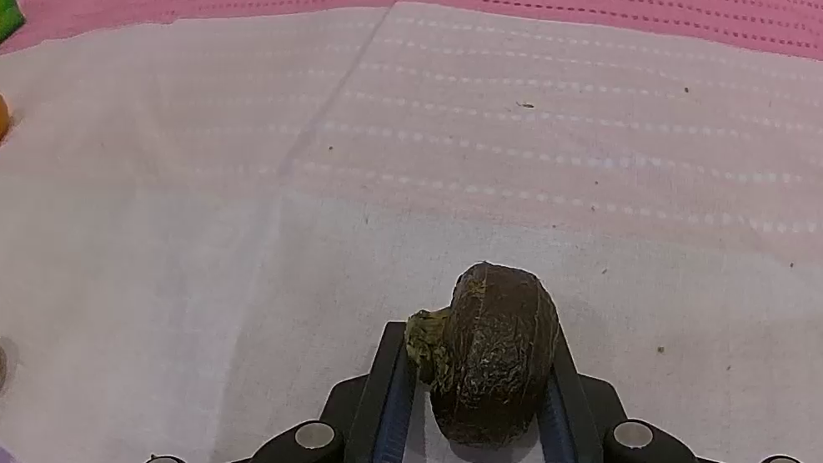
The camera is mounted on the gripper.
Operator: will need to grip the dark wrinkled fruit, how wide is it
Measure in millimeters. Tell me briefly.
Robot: Approximately 29 mm.
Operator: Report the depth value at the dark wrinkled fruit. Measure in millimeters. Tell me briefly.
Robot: It's roughly 95 mm from the lens.
